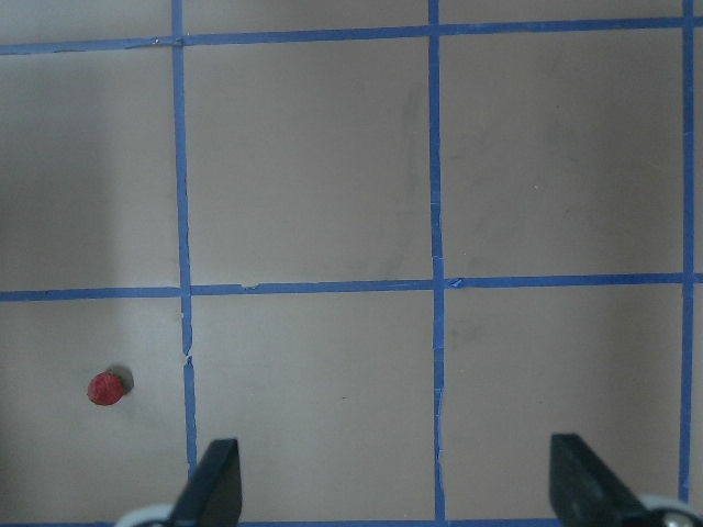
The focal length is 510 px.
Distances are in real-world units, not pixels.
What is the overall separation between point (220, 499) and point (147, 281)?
0.406 meters

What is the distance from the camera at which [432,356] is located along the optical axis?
491 millimetres

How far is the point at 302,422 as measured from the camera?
498mm

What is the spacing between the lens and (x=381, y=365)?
493 mm

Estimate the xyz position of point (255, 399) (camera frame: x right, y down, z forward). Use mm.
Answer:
(-95, 131, 497)

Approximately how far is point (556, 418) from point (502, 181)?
0.767 feet

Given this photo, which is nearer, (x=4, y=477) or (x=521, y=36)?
(x=521, y=36)

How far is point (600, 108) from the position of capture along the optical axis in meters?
0.474

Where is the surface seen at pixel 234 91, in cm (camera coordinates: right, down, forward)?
(-11.2, -16.4, 48.1)

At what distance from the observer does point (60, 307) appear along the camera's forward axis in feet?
1.628

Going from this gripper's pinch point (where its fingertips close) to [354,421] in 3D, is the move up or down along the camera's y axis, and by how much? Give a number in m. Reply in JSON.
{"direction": "down", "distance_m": 0.094}

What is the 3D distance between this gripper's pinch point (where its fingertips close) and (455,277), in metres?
0.340

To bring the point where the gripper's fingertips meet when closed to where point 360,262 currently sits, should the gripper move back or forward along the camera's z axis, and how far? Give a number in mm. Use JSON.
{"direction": "forward", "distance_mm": 327}

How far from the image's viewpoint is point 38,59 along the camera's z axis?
48.3 cm

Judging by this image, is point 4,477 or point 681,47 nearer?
point 681,47

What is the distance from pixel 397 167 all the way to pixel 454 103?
7.9cm

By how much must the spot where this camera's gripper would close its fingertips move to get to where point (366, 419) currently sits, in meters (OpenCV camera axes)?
(0.001, 0.093, 0.336)

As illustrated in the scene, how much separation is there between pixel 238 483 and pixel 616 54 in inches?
19.63

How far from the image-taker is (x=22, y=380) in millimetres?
501

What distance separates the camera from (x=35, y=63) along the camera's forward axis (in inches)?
19.04

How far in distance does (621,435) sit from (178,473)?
17.06 inches

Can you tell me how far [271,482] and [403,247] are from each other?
0.265m

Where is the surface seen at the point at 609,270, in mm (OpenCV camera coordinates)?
(243, 5, 482)

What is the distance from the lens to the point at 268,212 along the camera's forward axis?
0.487m
